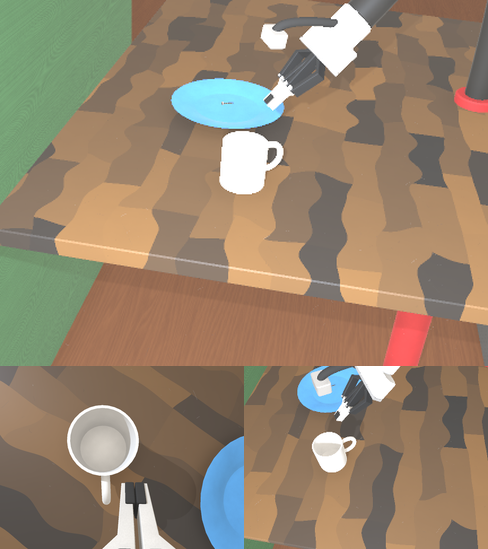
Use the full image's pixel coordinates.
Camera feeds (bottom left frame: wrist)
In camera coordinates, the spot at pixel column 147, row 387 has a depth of 25.4 cm.
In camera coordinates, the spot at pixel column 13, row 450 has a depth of 22.4 cm.
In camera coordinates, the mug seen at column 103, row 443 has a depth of 23.6 cm.
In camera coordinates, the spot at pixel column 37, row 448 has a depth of 22.8 cm.
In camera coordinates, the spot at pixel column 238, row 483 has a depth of 25.9 cm.
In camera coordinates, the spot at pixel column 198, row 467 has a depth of 25.6 cm.
